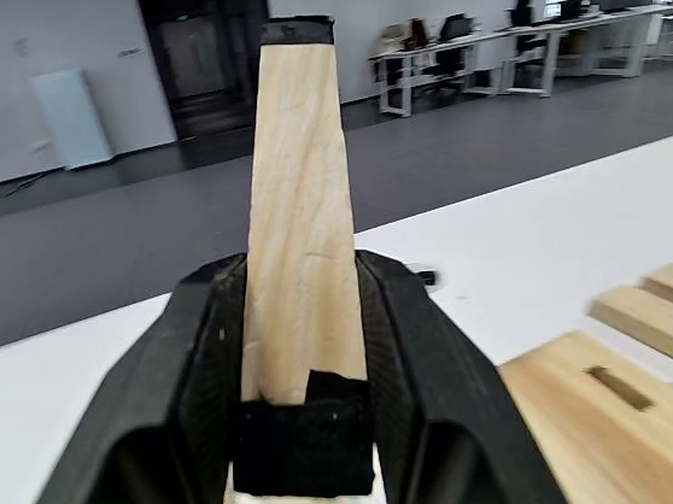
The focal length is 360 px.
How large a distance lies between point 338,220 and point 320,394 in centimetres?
4.5

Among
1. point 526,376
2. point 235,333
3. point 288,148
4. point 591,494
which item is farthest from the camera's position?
point 526,376

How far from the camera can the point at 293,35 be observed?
0.12m

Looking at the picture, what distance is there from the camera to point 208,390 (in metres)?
0.06

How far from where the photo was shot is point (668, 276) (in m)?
0.37

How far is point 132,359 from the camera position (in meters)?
0.06

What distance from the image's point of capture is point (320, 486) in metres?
0.07

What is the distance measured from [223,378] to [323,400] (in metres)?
0.02

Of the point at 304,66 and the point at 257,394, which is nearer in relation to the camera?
the point at 257,394

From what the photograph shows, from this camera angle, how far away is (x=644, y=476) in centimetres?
19.3

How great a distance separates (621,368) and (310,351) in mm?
274

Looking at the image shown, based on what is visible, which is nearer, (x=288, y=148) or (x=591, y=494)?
(x=288, y=148)

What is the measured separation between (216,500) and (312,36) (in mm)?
130

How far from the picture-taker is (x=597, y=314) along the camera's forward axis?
0.34 metres

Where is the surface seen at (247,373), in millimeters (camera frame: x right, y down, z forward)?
(-20, 28, 83)

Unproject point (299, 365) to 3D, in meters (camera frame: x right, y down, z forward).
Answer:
(-0.009, 0.026, 0.083)

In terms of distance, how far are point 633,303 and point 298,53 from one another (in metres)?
0.37

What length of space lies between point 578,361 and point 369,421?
0.26 meters

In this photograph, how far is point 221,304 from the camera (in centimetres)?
7.2

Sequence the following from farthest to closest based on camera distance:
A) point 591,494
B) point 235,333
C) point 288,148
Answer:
point 591,494, point 288,148, point 235,333

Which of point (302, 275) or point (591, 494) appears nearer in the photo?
point (302, 275)

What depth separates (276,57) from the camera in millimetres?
120

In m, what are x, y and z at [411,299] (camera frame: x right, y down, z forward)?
(0.015, 0.009, 0.071)
